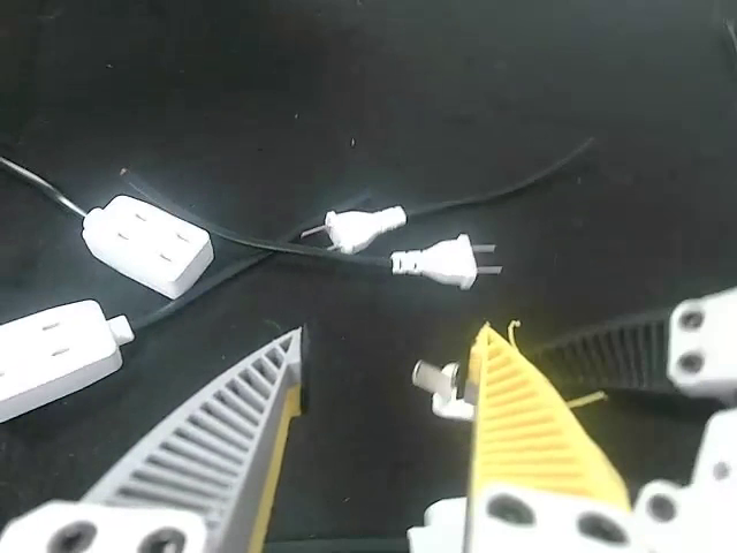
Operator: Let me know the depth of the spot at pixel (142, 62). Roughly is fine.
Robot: It's about 31 cm away.
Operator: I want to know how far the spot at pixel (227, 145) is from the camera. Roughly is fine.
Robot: I'd say 28 cm.
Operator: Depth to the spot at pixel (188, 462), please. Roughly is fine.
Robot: It's roughly 9 cm from the lens.
